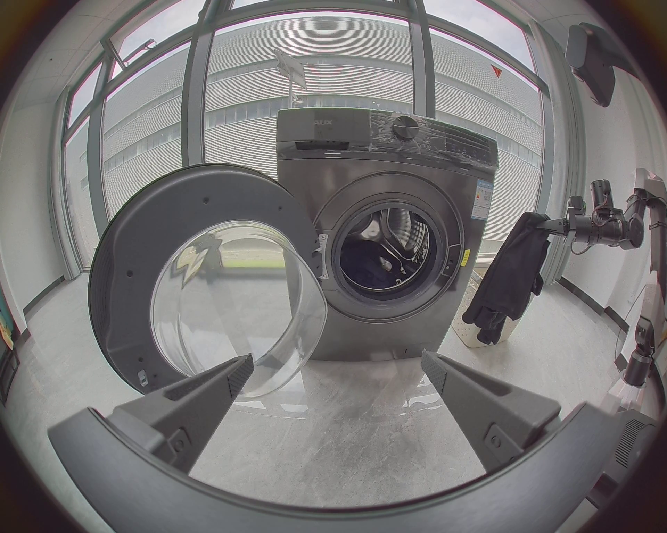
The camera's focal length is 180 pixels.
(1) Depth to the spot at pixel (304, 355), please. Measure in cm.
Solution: ~32.6 cm
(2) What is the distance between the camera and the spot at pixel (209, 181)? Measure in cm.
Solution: ~18.9 cm
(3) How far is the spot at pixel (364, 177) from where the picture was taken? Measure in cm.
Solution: ~39.1 cm
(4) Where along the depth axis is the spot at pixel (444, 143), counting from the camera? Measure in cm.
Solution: ~33.5 cm
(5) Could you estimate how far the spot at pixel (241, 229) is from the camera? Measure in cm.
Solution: ~25.3 cm
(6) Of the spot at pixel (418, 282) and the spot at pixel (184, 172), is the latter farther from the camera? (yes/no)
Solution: no
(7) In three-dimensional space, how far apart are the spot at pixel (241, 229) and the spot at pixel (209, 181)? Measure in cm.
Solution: ~8.4 cm
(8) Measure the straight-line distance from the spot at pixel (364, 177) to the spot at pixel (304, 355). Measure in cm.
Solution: ~40.6 cm
